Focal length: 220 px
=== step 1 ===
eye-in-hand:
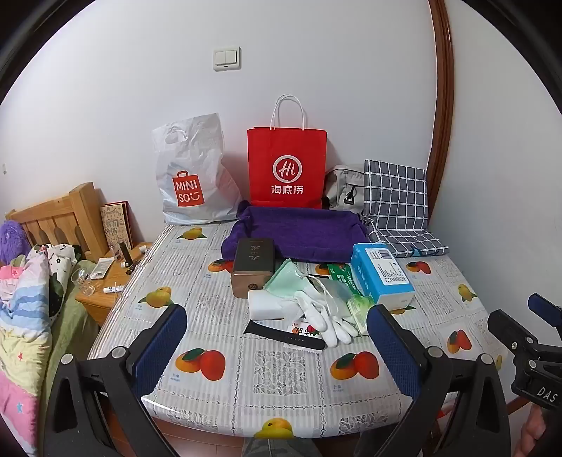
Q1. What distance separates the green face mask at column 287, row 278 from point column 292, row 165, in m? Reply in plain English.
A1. A string stretched from the green face mask at column 287, row 278 to point column 292, row 165 would measure 0.370 m.

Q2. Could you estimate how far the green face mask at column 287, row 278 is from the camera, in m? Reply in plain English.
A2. The green face mask at column 287, row 278 is at a depth of 0.372 m.

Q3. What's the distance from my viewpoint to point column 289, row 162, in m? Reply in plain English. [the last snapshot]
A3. Relative to the camera, point column 289, row 162 sits at a depth of 0.596 m.

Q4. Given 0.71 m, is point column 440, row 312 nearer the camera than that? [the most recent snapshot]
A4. yes

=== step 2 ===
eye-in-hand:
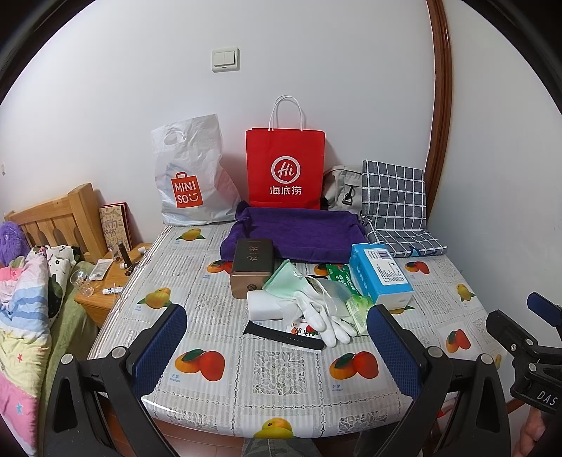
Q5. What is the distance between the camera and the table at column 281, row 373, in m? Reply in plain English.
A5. The camera sees the table at column 281, row 373 at a depth of 0.289 m.

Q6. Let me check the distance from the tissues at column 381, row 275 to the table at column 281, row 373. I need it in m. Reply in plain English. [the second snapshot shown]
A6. In the real scene, the tissues at column 381, row 275 and the table at column 281, row 373 are separated by 0.261 m, point to point.

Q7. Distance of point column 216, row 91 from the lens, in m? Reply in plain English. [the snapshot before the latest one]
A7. The distance from the camera to point column 216, row 91 is 0.558 m.

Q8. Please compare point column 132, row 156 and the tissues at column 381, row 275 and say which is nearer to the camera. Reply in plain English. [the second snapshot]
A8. When point column 132, row 156 and the tissues at column 381, row 275 are compared by distance to the camera, the closer is the tissues at column 381, row 275.

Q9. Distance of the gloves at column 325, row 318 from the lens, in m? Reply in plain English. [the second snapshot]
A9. The gloves at column 325, row 318 are at a depth of 0.339 m.

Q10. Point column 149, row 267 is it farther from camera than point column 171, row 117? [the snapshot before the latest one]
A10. no

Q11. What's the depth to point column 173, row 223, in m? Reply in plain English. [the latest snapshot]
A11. Point column 173, row 223 sits 0.630 m from the camera.

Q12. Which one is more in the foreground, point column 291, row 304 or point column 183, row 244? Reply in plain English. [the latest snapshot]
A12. Weighing point column 291, row 304 against point column 183, row 244 for camera distance, the nearer is point column 291, row 304.

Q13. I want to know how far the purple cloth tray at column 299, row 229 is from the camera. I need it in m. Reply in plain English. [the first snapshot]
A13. By my estimate, the purple cloth tray at column 299, row 229 is 0.623 m from the camera.

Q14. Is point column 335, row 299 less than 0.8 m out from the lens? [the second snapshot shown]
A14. yes

